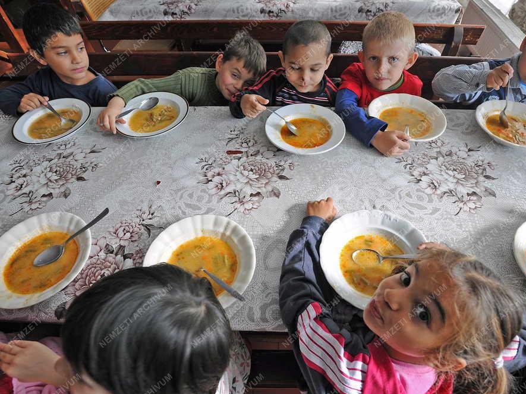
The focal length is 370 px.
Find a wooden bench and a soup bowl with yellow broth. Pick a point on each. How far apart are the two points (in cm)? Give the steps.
Wooden bench: at (204, 59), depth: about 122.9 cm
Soup bowl with yellow broth: at (208, 251), depth: about 74.0 cm
Difference across the image: about 60.3 cm
Depth difference = 122.9 - 74.0 = 48.9 cm
Distance = sqrt(difference across the image^2 + depth difference^2) = sqrt(60.3^2 + 48.9^2) = 77.6 cm
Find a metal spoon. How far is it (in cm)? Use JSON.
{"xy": [59, 249], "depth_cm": 72.9}
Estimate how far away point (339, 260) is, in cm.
74.4
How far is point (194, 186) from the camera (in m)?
0.85
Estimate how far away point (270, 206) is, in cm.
82.1
